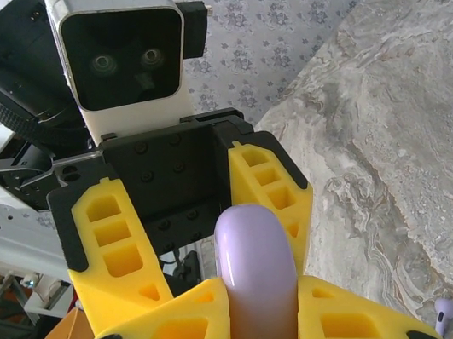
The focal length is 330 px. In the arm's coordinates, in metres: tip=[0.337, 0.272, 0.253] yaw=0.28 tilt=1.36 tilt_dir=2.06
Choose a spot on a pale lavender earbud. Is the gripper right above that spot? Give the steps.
Pale lavender earbud: pixel (447, 307)
Going straight down, the gripper lands at: (263, 295)
Error right in the image ≈ -0.016 m (as if seen from straight overhead; perspective puts the point's pixel right of the landing spot)
Error up in the image ≈ 0.073 m (as if seen from straight overhead; perspective puts the point's pixel below the landing spot)
Image right, in the arm's axes = (cos(yaw), sin(yaw)) = (cos(0.28), sin(0.28)) = (0.961, 0.276)
Image up, in the arm's axes = (-sin(yaw), cos(yaw)) = (-0.276, 0.961)
Move = error right × image right + error up × image up = -0.016 × (0.961, 0.276) + 0.073 × (-0.276, 0.961) = (-0.036, 0.066) m
New position = tip + move = (0.337, 0.272) + (-0.036, 0.066) = (0.301, 0.338) m
Length of the move = √((-0.036)² + 0.066²) = 0.075 m
Lined up (within 0.02 m)? 0.075 ≥ 0.02, so no
